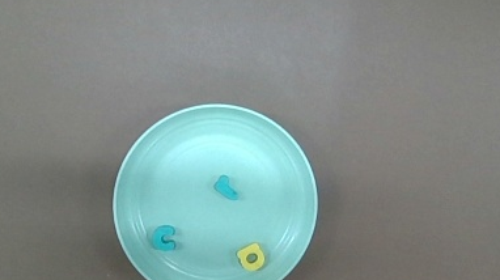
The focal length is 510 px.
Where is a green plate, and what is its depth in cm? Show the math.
Position in the image: (217, 174)
Opposite edges: (114, 204), (317, 204)
Apparent size = 317 - 114 = 203 px
True size ≈ 19.7 cm
Depth = focal length * true size / apparent size = 510 * 19.7 / 203 = 49.5 cm
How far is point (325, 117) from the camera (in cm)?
52.1
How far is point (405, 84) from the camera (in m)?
0.52
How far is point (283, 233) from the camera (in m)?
0.52
